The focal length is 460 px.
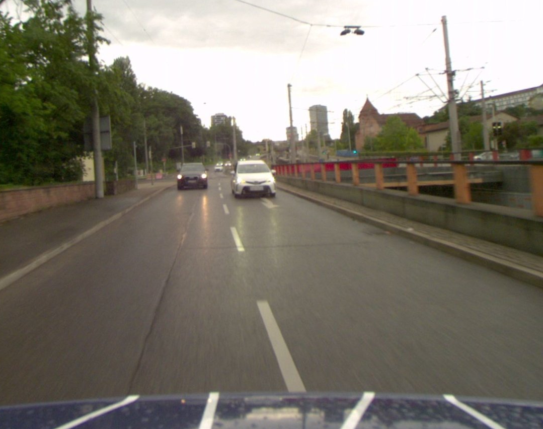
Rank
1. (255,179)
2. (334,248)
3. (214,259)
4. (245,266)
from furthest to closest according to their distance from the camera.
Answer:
(255,179) > (334,248) > (214,259) > (245,266)

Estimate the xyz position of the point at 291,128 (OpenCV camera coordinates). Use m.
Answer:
(1.82, -9.01, 47.80)

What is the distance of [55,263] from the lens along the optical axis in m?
7.70

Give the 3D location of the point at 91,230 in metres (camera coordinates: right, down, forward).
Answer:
(-4.48, 0.40, 10.93)

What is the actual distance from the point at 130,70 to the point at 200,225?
2801 inches

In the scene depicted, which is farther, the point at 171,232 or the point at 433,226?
the point at 171,232

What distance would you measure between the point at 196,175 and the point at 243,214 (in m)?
8.67

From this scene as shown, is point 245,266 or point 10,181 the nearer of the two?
point 245,266

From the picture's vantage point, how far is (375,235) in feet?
38.2

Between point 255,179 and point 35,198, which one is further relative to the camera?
point 255,179

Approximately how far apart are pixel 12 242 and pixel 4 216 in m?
2.86

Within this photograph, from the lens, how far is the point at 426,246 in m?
9.74

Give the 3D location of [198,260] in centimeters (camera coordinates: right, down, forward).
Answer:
(-133, 78, 805)

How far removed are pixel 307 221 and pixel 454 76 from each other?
25.5m

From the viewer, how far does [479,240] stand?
796cm

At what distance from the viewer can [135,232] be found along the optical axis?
11.1 m

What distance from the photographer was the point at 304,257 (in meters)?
10.2

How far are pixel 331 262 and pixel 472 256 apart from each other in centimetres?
262

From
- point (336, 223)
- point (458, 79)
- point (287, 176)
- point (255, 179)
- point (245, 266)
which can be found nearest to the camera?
point (245, 266)

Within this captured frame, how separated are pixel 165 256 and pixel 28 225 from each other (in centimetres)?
617

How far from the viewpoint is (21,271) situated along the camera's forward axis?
6835 millimetres

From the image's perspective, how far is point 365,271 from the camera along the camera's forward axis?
344 inches

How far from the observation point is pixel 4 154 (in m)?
15.6
